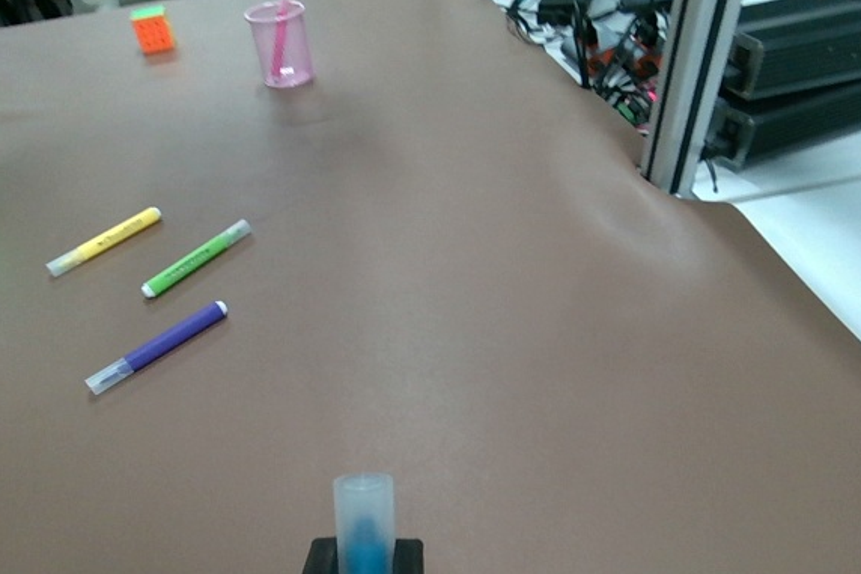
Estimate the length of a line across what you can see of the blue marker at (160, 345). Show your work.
Real size ≈ 13.1 cm
Opposite edges: (89, 388), (226, 306)
Size in the image = √((226 − 89)² + (388 − 306)²) = 160 px
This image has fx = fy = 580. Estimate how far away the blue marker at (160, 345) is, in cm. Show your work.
Distance = focal length × real size ÷ size in the image = 580 × 13.1 ÷ 160 = 47.5 cm
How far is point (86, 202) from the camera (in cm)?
71.5
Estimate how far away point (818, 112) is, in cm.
61.5
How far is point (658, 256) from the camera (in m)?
0.523
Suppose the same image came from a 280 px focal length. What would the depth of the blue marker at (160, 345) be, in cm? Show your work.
Distance = focal length × real size ÷ size in the image = 280 × 13.1 ÷ 160 = 22.9 cm
